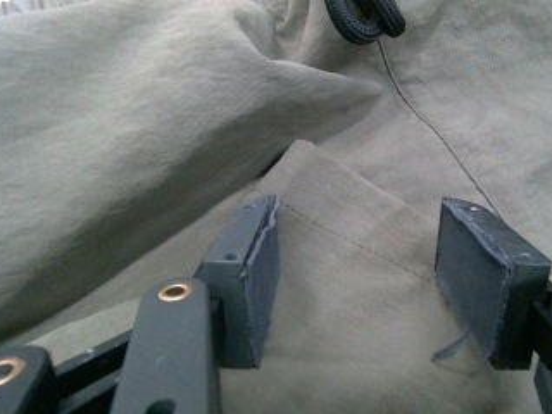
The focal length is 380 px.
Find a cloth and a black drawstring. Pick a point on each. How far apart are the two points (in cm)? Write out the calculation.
Cloth: pixel (137, 102), depth ≈ 9.8 cm
Black drawstring: pixel (383, 21), depth ≈ 11.1 cm
Gap in the image plane ≈ 7.3 cm
Depth gap = 11.1 - 9.8 = 1.3 cm
Total distance = sqrt(gap in the image plane^2 + depth gap^2) = sqrt(7.3^2 + 1.3^2) = 7.4 cm
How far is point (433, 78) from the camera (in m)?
0.137
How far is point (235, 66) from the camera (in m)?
0.105
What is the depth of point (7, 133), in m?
0.090
